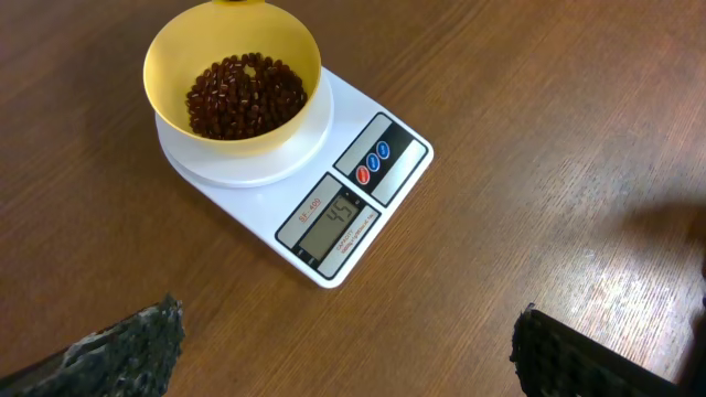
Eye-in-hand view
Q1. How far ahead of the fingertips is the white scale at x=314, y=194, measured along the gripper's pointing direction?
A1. 7.4 in

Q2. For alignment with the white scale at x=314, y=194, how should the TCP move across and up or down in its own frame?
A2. Left 1.2 in, then down 2.0 in

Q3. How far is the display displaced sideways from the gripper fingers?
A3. Left 0.6 in

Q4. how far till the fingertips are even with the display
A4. 6.8 in

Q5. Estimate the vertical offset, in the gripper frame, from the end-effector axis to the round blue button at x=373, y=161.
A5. Down 1.3 in

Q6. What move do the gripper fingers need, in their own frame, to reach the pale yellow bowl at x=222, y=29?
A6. Left 4.0 in, then up 2.7 in, then forward 9.3 in

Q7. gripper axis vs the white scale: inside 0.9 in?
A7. No

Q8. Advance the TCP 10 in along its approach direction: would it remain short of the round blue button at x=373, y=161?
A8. No

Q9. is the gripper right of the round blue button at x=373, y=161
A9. No

